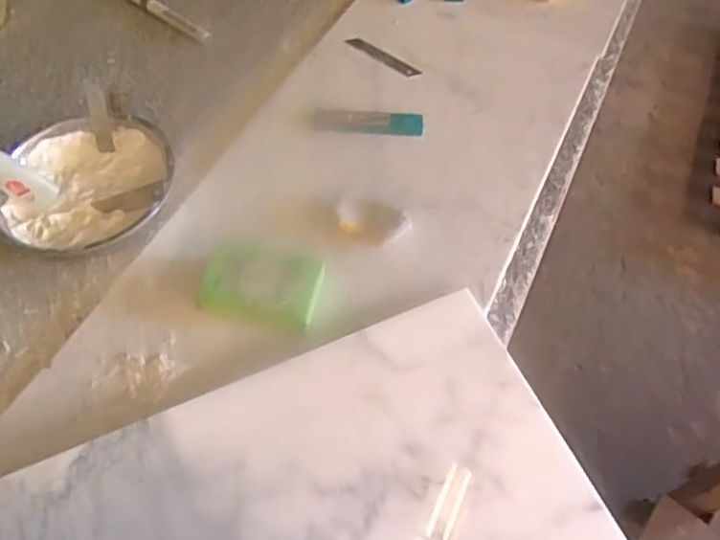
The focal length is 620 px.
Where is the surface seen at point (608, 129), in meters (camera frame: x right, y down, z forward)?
(0.709, -0.400, 1.777)

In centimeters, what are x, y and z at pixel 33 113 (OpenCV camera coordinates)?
(-34.7, -16.7, 66.3)

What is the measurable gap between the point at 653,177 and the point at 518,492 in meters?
1.42

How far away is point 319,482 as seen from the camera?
444 millimetres

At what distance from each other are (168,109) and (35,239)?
21.7cm

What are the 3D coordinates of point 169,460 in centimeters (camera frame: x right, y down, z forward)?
(-13.4, 13.4, 43.8)

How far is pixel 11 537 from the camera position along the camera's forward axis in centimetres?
39.8

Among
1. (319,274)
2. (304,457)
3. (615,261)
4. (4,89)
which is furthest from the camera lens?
(615,261)

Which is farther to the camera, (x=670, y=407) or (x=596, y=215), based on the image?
(x=596, y=215)

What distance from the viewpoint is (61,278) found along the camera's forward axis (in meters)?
0.55

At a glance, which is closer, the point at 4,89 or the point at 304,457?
the point at 304,457

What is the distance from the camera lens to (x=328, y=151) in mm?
617

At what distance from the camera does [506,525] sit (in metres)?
0.45

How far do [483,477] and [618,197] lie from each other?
1.35 metres

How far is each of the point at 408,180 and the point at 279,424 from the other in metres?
0.27

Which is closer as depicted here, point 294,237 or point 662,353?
point 294,237

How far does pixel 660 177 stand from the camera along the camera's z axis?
5.396 feet

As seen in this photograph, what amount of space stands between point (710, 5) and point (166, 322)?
2080mm

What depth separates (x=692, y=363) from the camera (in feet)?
4.47

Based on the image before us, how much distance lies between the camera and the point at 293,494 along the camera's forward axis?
43.8 cm

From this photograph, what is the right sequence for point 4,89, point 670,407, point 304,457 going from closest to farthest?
point 304,457, point 4,89, point 670,407

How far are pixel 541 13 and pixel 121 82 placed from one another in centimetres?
50.6

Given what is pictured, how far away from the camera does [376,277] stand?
0.54 meters
